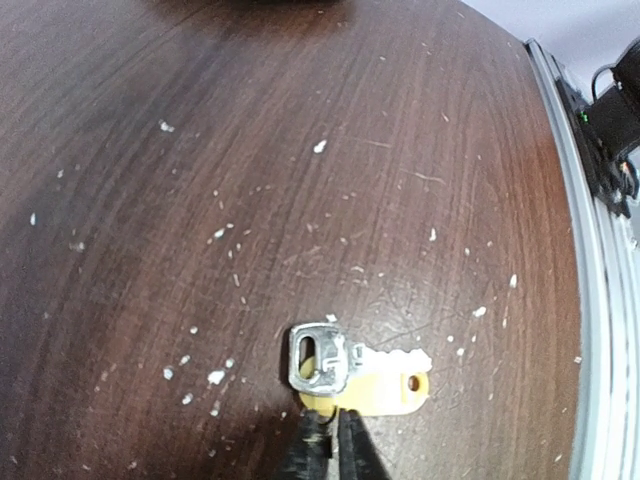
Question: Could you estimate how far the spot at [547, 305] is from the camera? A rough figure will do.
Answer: 16 centimeters

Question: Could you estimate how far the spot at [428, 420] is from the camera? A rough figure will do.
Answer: 11 centimeters

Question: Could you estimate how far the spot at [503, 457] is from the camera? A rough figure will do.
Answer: 11 centimeters

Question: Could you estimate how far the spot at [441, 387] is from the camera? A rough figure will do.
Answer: 12 centimeters

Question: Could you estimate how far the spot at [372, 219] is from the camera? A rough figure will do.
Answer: 14 centimeters

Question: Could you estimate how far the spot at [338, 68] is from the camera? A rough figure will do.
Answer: 18 centimeters

